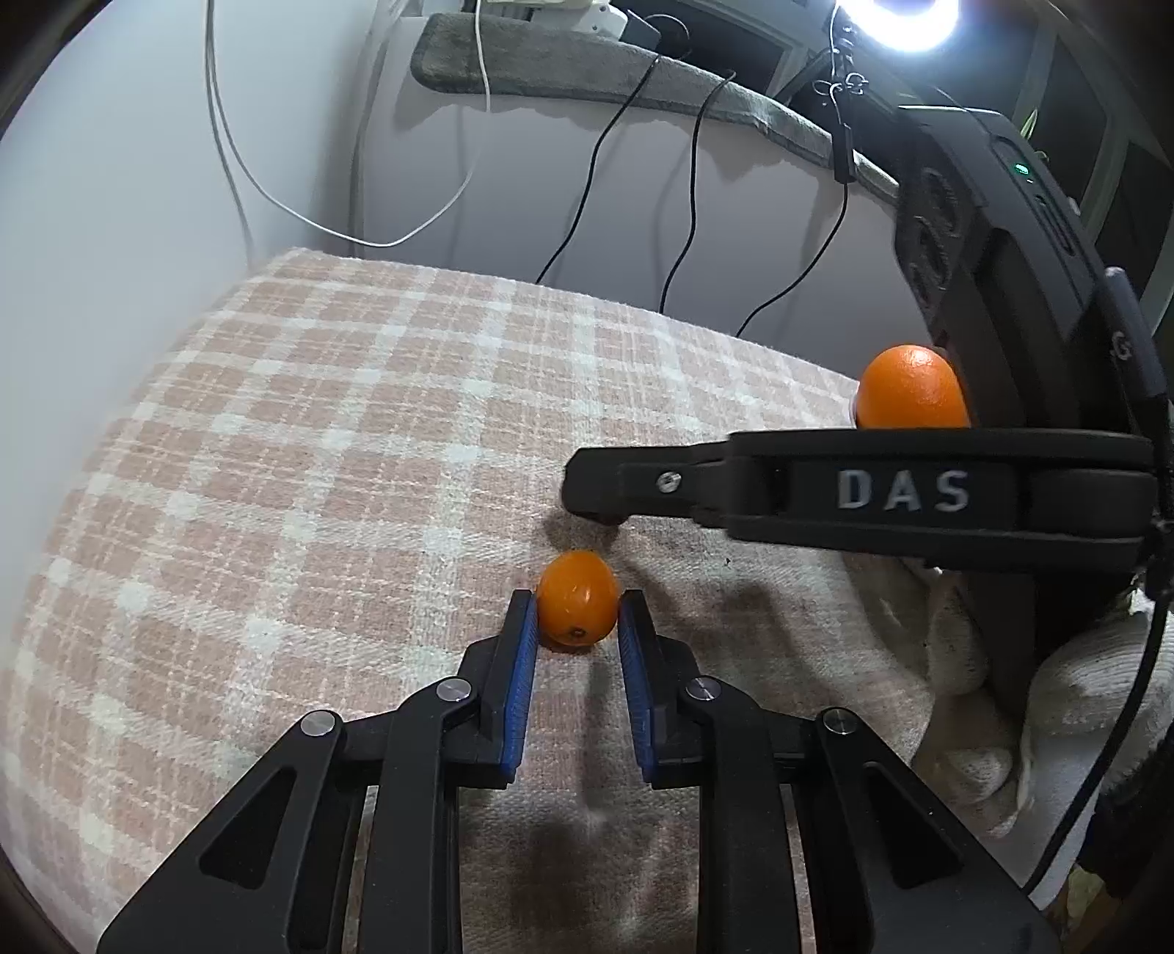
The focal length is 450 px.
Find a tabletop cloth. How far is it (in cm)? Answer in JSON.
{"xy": [294, 456], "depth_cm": 13.9}
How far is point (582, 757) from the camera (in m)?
0.104
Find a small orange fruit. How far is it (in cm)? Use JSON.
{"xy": [578, 599], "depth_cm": 11.6}
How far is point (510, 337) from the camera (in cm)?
21.8
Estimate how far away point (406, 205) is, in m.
0.360
